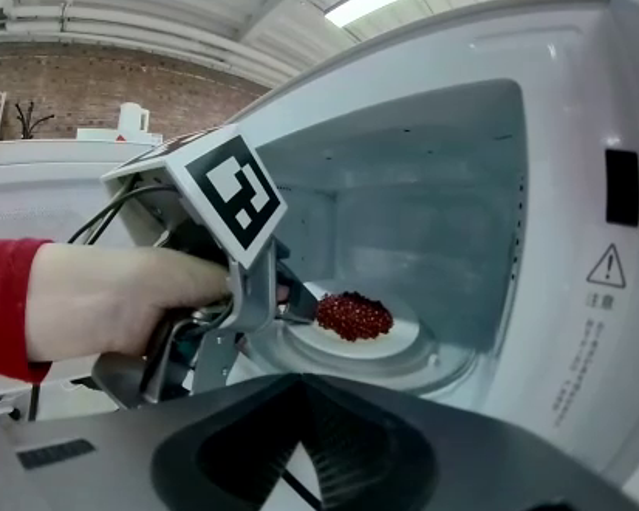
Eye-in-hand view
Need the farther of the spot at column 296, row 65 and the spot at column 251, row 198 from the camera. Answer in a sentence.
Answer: In terms of distance to the camera, between the spot at column 296, row 65 and the spot at column 251, row 198 the larger belongs to the spot at column 296, row 65.
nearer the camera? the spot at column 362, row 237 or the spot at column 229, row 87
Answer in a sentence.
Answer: In the depth comparison of the spot at column 362, row 237 and the spot at column 229, row 87, the closer one is the spot at column 362, row 237.
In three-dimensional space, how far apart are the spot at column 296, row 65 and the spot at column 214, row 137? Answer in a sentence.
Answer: distance from the spot at column 296, row 65 to the spot at column 214, row 137 is roughly 3137 millimetres
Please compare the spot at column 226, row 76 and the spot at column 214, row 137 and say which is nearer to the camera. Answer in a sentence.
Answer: For the spot at column 226, row 76 versus the spot at column 214, row 137, closer to the camera is the spot at column 214, row 137.
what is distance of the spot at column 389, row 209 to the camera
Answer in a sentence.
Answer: From where the picture was taken, the spot at column 389, row 209 is about 367 millimetres away.
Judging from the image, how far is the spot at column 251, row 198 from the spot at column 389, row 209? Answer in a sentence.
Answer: Taking depth into account, the spot at column 251, row 198 and the spot at column 389, row 209 are 285 millimetres apart.
